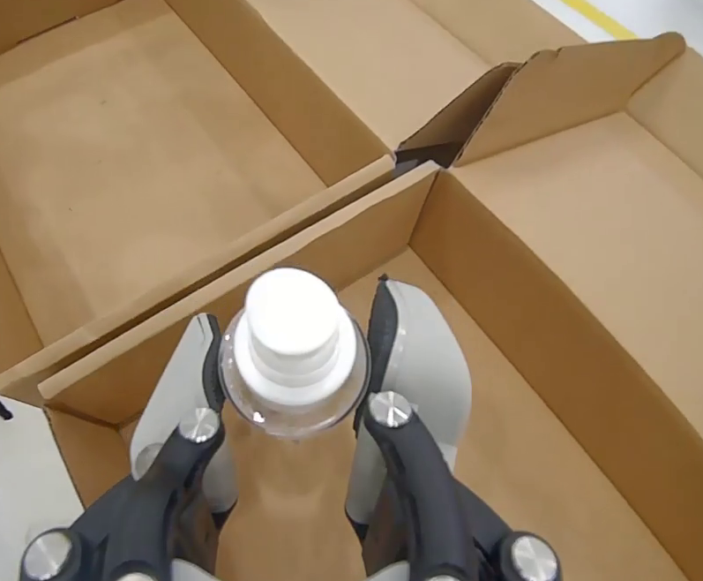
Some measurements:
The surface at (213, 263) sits eighteen centimetres from the camera.
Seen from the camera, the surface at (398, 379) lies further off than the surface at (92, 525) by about three centimetres.
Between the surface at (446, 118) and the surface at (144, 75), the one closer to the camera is the surface at (446, 118).
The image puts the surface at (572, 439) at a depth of twenty-three centimetres.
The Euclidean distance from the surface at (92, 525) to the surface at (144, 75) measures thirty-four centimetres.
